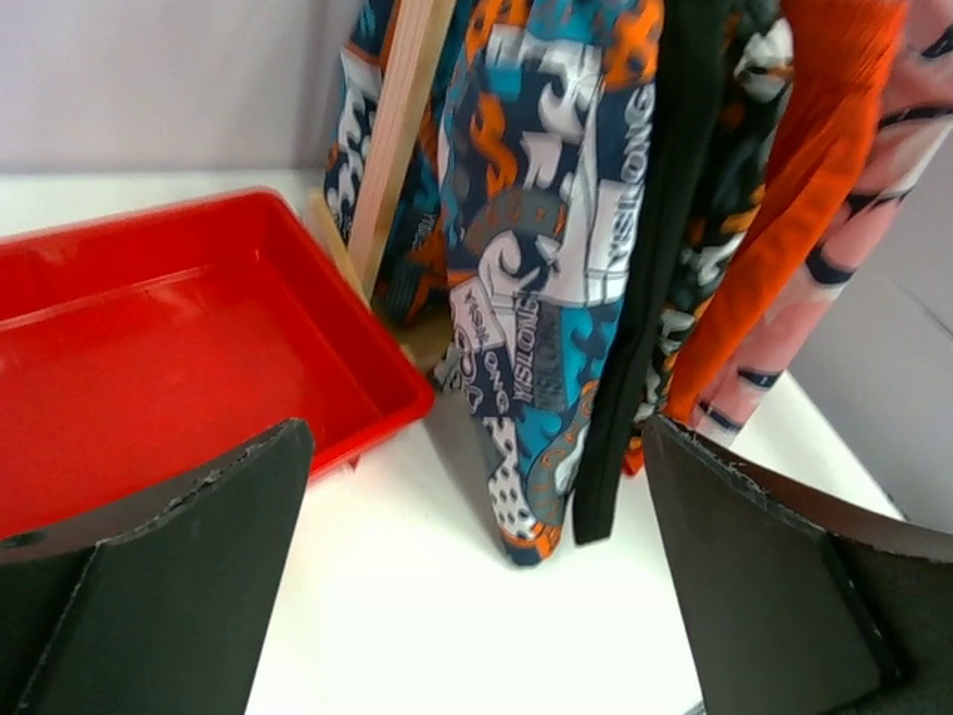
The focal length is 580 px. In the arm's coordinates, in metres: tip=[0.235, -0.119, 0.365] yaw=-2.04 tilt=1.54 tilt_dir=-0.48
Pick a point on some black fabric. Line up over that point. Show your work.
Black fabric: at (690, 78)
Where the gripper would land: (309, 663)
Error right in the picture ≈ 0.125 m
Error up in the picture ≈ 0.235 m
Picture right, in the arm's axes = (cos(yaw), sin(yaw)) = (cos(-2.04), sin(-2.04)) = (-0.452, -0.892)
Picture up, in the arm's axes = (-sin(yaw), cos(yaw)) = (0.892, -0.452)
Move = error right × picture right + error up × picture up = 0.125 × (-0.452, -0.892) + 0.235 × (0.892, -0.452) = (0.153, -0.218) m
New position = tip + move = (0.235, -0.119) + (0.153, -0.218) = (0.388, -0.337) m
Distance to move = √(0.153² + (-0.218)²) = 0.266 m
Lined up to begin with (within 0.02 m)? 0.266 ≥ 0.02, so no
